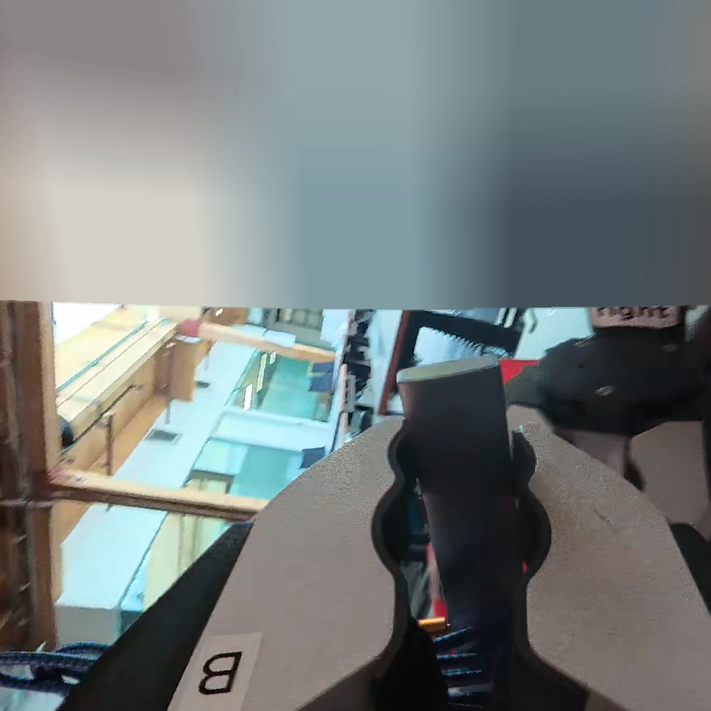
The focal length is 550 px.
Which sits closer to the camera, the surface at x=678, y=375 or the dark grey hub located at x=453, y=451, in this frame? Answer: The dark grey hub located at x=453, y=451.
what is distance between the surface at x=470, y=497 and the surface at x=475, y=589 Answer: 2.6 centimetres.
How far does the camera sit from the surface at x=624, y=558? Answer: 7.5 centimetres.
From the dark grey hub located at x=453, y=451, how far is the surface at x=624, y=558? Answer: 4.9 centimetres.
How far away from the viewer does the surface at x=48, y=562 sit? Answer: 518.7 centimetres.
